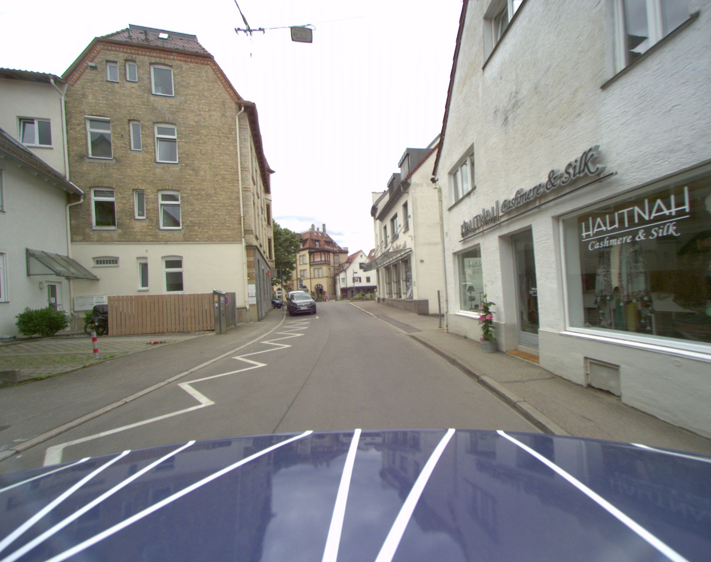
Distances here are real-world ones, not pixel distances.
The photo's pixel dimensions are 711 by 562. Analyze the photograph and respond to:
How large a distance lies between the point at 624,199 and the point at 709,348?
5.83 ft

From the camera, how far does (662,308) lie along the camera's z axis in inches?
168

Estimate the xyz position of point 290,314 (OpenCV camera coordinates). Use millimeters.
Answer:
(-5027, 2590, 21490)

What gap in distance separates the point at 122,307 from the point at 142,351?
3433mm

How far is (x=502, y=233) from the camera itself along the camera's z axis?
514 cm

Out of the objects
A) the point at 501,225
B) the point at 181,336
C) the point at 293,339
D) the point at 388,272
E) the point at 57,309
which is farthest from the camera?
the point at 388,272

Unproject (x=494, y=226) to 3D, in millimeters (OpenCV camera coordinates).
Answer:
(2701, -1042, 5378)

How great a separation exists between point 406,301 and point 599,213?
46.5 ft

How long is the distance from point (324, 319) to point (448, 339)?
30.1ft

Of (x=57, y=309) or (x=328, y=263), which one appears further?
(x=328, y=263)

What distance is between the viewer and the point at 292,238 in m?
44.0

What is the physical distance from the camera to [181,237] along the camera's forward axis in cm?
1422

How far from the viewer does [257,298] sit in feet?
49.0

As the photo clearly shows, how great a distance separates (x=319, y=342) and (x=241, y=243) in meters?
8.66

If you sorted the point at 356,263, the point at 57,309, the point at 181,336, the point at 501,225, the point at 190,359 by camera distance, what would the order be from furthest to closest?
the point at 356,263, the point at 57,309, the point at 181,336, the point at 190,359, the point at 501,225

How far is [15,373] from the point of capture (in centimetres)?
609

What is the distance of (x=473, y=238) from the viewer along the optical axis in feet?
20.7

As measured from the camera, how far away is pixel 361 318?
15893 millimetres

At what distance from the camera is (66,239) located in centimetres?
1294

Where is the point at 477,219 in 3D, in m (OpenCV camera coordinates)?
(2.67, -1.34, 6.07)

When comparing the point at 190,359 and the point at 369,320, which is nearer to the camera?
the point at 190,359

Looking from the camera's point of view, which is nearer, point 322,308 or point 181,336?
point 181,336

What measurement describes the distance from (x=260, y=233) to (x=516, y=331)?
18255mm
